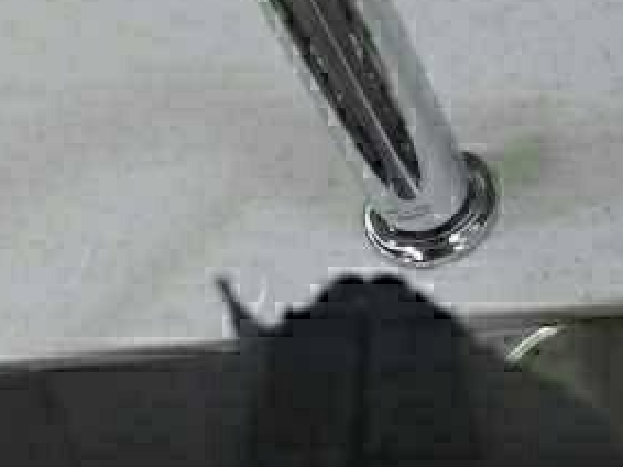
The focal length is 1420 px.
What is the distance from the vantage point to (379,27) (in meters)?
0.449

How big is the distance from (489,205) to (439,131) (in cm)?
4.7

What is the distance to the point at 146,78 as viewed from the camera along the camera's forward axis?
2.129 ft

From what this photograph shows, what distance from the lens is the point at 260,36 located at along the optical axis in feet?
2.080

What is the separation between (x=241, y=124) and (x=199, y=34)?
66 millimetres

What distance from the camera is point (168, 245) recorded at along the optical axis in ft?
1.916

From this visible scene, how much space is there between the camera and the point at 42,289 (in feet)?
1.961

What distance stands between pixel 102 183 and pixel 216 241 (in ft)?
0.242

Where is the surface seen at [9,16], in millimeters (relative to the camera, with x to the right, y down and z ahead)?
(-149, -108, 715)

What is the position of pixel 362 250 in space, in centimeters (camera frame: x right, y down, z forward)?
(1.9, 0.6, 53.9)

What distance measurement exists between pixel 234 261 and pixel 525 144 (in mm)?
123

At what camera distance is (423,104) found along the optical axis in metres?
0.485

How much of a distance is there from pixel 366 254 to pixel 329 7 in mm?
131

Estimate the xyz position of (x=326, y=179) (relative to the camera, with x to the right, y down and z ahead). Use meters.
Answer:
(0.006, -0.022, 0.569)

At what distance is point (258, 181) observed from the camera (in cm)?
58.4

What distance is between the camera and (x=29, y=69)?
0.686 metres

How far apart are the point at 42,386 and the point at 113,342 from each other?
47 mm

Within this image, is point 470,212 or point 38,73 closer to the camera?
point 470,212

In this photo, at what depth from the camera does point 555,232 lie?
0.515 metres
